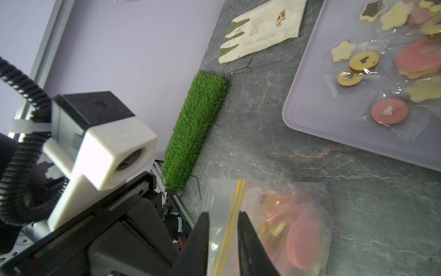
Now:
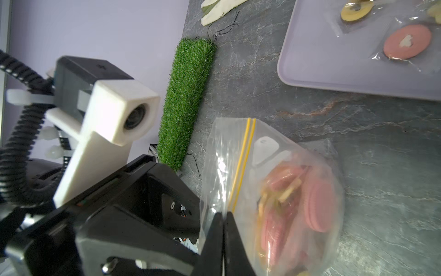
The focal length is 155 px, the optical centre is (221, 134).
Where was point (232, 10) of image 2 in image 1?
[247, 56]
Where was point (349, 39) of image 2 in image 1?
[343, 99]
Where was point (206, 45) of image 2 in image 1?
[221, 81]
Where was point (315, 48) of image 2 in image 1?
[315, 101]
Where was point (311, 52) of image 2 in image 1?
[312, 104]
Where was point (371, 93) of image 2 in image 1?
[361, 148]
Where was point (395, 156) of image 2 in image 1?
[381, 207]
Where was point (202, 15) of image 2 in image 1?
[219, 54]
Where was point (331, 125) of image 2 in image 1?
[326, 169]
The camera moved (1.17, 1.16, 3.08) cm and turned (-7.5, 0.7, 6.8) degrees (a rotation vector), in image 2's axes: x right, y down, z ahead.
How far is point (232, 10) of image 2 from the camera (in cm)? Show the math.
Same point in image 1: (247, 56)
Lens distortion: small, but non-square pixels can throw off triangulation
Depth ≈ 35.9 cm
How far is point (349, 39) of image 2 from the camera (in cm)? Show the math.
Same point in image 1: (343, 99)
Lens distortion: small, but non-square pixels can throw off triangulation
Depth ≈ 19.4 cm
